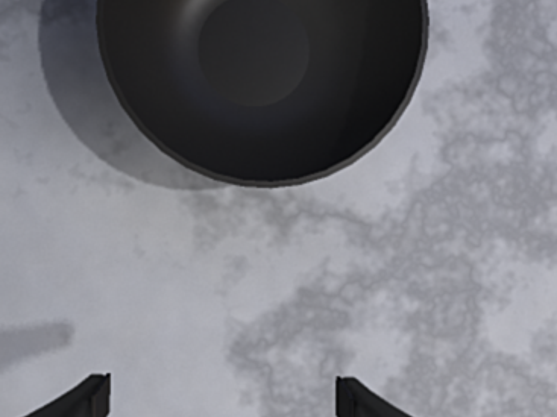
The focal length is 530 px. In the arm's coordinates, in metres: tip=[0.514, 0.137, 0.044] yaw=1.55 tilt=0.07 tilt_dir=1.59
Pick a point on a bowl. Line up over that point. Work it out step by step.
Bowl: at (263, 38)
Where the gripper would land: (207, 296)
Error right in the image ≈ 0.027 m
Error up in the image ≈ 0.138 m
Image right, in the arm's axes = (cos(yaw), sin(yaw)) = (cos(1.55), sin(1.55)) = (0.021, 1.000)
Image up, in the arm's axes = (-sin(yaw), cos(yaw)) = (-1.000, 0.021)
Move = error right × image right + error up × image up = 0.027 × (0.021, 1.000) + 0.138 × (-1.000, 0.021) = (-0.137, 0.030) m
New position = tip + move = (0.514, 0.137) + (-0.137, 0.030) = (0.377, 0.167) m
Distance to move = √((-0.137)² + 0.030²) = 0.140 m
Lined up before the move (within 0.02 m)? 0.140 ≥ 0.02, so no
